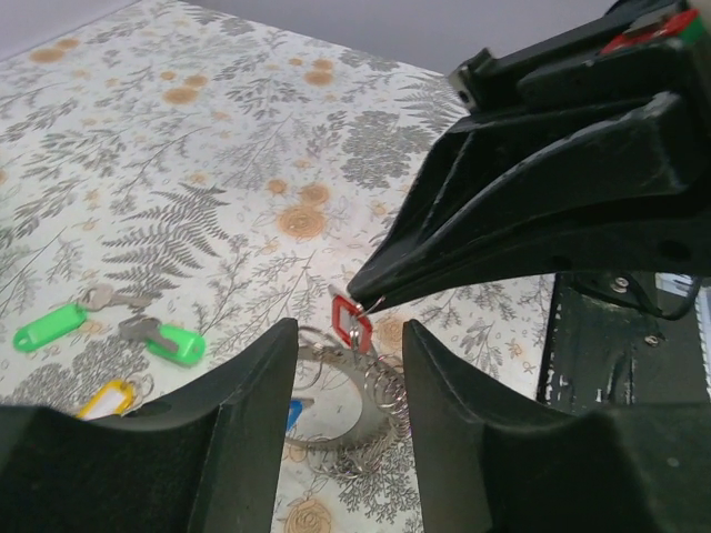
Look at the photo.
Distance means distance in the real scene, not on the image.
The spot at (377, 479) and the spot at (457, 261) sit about 7.0 in from each other.
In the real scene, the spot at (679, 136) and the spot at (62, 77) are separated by 25.5 in, point to point.
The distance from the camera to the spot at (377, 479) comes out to 10.5 in.
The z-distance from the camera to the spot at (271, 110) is 20.5 in.
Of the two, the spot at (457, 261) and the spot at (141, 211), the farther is the spot at (141, 211).
